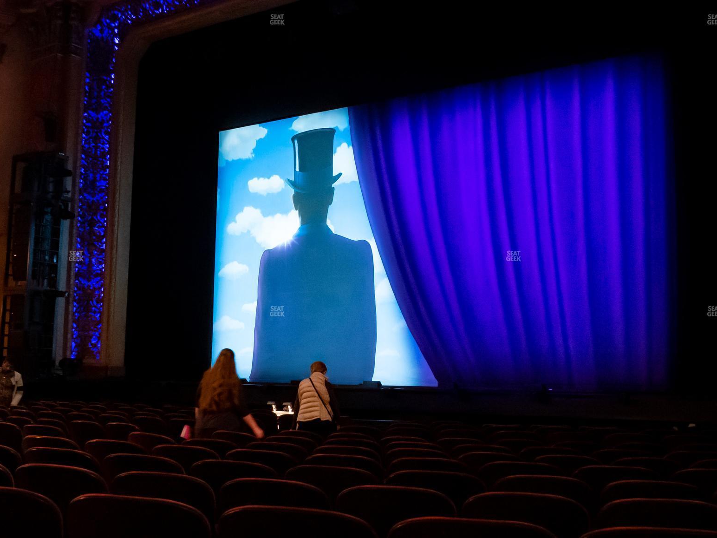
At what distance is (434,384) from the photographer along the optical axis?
12.4 m

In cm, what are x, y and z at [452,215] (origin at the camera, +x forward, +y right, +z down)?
(1257, 147, -83)

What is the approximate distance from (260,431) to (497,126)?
758 cm

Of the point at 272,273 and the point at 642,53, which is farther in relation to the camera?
the point at 272,273

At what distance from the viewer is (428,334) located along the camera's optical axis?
490 inches

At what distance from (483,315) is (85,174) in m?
8.28

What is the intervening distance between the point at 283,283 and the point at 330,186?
1876 mm

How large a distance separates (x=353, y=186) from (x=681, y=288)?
5529 mm

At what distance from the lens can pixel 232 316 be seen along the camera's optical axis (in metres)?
14.8

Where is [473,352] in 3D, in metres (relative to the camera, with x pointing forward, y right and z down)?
(12.11, 1.73, 1.25)

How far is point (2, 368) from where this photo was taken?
11150 mm

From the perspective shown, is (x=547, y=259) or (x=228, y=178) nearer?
(x=547, y=259)

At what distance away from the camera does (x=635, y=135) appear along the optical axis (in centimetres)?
1111

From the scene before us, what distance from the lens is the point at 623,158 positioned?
1116cm

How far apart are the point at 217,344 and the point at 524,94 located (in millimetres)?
7071

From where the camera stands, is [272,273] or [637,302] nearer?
[637,302]

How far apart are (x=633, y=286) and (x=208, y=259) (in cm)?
785

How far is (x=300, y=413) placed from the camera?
713cm

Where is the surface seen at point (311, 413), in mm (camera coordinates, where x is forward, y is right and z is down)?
(7059, -406, 1253)

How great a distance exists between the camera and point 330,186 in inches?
542

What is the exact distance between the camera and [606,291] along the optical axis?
36.5 feet
